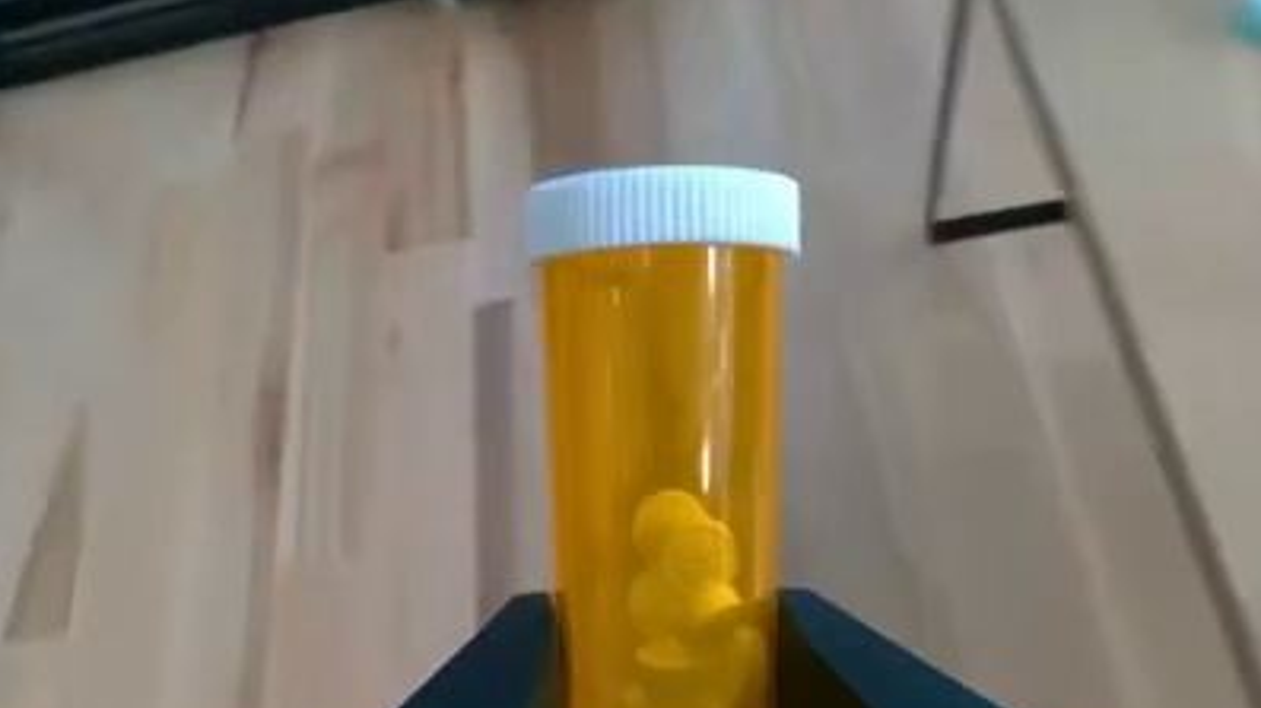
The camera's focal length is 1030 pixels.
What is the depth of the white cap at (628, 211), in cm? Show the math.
True span ≈ 2.5 cm
Edges: (527, 214), (797, 207)
Apparent span = √((797 − 527)² + (214 − 207)²) = 270 px
Depth = focal length × true span ÷ apparent span = 1030 × 2.5 ÷ 270 = 9.5 cm
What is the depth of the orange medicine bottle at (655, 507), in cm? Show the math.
True span ≈ 2.1 cm
Edges: (554, 507), (776, 507)
Apparent span = 776 − 554 = 222 px
Depth = focal length × true span ÷ apparent span = 1030 × 2.1 ÷ 222 = 9.7 cm
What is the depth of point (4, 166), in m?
0.580
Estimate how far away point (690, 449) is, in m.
0.094
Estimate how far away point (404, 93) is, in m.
0.538
